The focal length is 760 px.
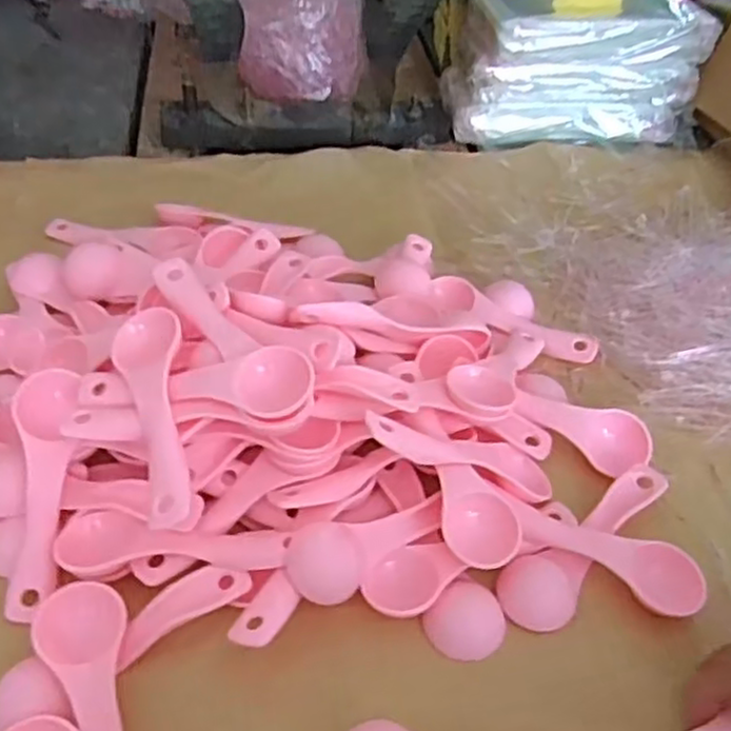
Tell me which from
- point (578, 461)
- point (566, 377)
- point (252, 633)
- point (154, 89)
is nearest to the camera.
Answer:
point (252, 633)

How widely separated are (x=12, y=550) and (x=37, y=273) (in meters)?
0.190

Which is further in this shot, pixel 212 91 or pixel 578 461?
pixel 212 91

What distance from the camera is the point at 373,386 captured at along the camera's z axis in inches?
14.51

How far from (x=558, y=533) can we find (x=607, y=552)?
0.024 metres

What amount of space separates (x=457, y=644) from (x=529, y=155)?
1.433ft

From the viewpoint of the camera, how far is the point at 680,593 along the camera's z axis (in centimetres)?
34.5

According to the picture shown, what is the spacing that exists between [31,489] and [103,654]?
0.281ft

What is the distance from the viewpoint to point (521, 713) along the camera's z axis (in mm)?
325

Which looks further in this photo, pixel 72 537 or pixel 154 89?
pixel 154 89

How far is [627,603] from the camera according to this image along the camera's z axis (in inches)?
13.61

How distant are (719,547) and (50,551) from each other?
31.9 centimetres

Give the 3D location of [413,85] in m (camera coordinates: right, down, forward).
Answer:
(0.047, -0.274, 0.744)

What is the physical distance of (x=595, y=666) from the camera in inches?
13.22

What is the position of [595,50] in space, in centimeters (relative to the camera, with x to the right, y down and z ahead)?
(18.6, -25.5, 61.3)

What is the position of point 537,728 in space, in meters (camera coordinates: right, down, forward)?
(0.073, 0.154, 0.322)

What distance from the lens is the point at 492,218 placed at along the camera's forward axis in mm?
565

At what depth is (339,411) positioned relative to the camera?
0.367m

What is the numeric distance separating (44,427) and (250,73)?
0.435m

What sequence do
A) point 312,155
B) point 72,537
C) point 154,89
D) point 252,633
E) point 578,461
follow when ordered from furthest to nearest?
point 154,89 > point 312,155 > point 578,461 > point 72,537 > point 252,633

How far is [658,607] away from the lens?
0.341m

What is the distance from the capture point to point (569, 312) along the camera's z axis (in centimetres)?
47.4

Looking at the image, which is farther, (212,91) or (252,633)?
(212,91)
